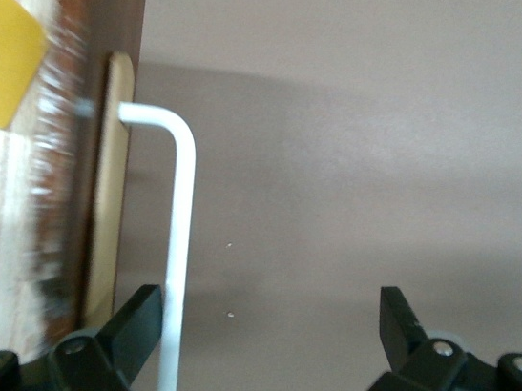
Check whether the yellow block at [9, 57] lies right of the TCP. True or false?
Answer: false
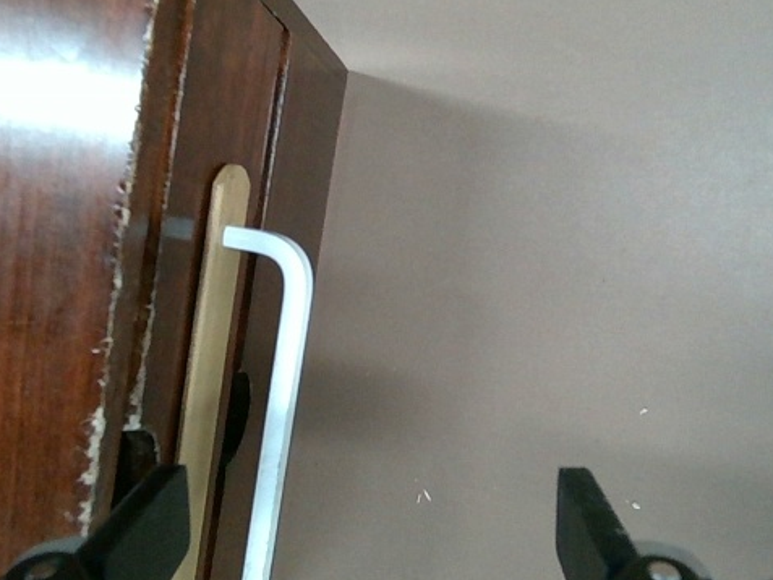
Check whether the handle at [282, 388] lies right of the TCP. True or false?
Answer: false
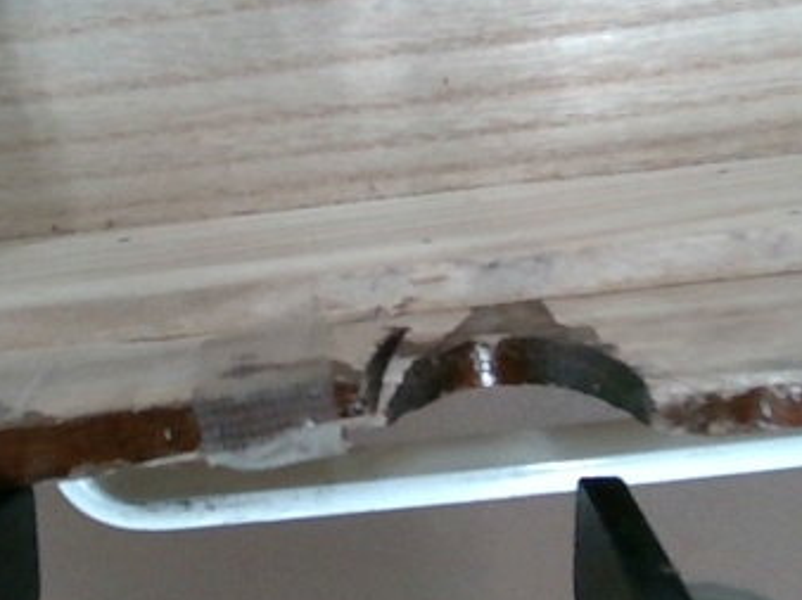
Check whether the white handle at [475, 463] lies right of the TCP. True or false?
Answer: true
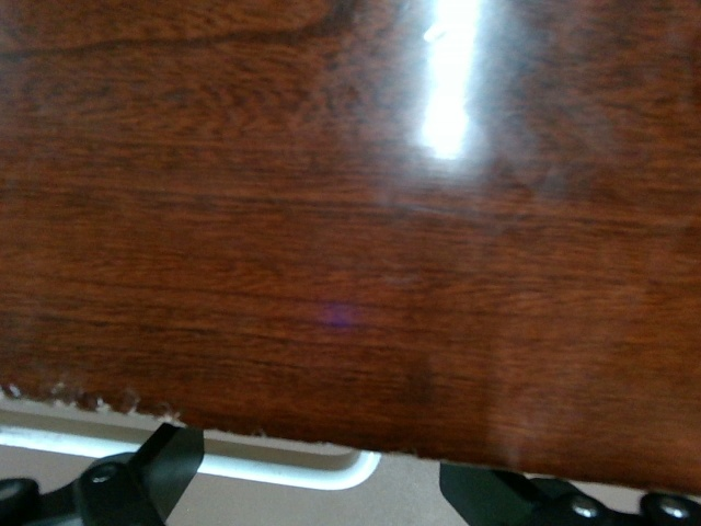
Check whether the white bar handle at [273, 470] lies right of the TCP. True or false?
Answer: false
